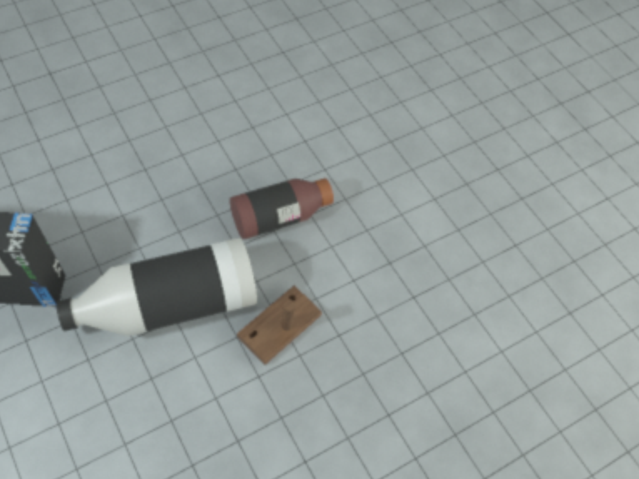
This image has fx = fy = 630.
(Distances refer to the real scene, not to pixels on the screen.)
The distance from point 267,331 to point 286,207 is 132 mm.
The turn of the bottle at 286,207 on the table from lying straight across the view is 23 degrees.
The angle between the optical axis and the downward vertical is 31 degrees.
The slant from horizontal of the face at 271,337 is 0 degrees.
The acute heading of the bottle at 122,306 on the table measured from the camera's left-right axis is 18 degrees.
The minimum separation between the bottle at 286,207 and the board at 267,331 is 65 mm.
